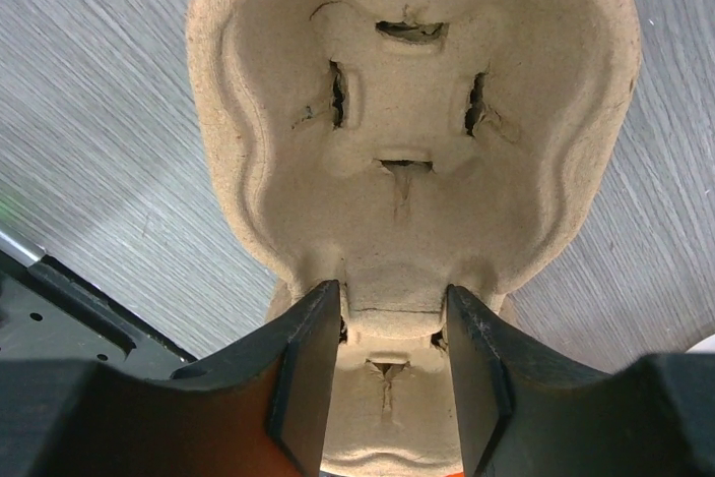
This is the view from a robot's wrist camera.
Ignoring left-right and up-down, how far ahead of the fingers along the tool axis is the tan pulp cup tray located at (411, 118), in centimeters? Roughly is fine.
5 cm
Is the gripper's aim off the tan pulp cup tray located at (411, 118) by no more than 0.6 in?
No
